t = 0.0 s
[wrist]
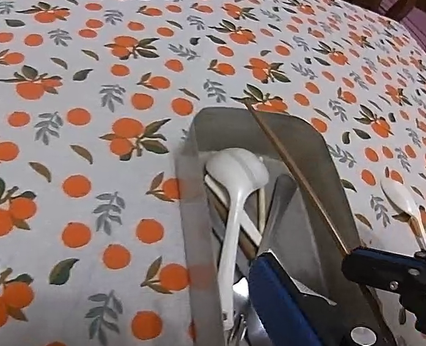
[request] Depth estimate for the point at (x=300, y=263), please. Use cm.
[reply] Around 30.1 centimeters.
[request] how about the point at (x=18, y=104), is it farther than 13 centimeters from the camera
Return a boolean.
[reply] True
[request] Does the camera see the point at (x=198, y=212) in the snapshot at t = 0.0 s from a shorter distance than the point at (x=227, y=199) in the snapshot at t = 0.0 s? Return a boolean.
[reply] True
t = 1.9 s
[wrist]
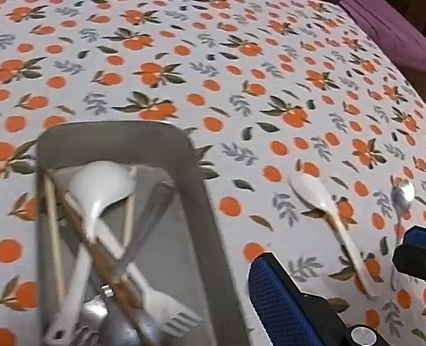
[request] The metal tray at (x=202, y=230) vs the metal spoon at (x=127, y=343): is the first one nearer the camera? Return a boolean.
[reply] False
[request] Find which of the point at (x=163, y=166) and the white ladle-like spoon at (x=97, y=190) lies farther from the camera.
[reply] The point at (x=163, y=166).
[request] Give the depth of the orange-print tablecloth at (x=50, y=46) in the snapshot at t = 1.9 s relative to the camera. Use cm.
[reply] Around 41.2 centimeters.
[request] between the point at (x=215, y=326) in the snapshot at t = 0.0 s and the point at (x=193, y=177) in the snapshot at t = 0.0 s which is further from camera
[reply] The point at (x=193, y=177) in the snapshot at t = 0.0 s.
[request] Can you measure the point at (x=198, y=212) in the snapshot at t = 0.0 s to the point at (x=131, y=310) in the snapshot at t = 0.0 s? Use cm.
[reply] Around 8.0 centimeters.
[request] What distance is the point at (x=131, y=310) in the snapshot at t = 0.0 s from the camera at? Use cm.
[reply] Around 23.5 centimeters.
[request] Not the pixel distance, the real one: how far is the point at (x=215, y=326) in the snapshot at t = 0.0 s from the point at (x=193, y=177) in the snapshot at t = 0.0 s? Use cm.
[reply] Around 10.7 centimeters.
